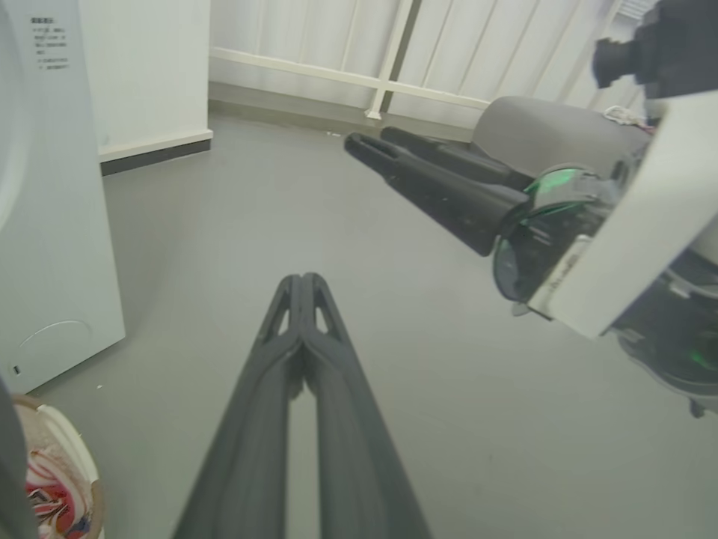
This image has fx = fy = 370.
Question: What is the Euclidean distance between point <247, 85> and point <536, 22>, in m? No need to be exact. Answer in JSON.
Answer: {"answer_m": 1.27}

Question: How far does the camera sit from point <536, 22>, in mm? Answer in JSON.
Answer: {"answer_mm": 1452}

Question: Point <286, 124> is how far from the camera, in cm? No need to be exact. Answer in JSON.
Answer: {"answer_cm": 161}

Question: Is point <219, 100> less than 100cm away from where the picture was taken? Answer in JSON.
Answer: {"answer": false}

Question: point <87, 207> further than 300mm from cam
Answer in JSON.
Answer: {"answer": true}

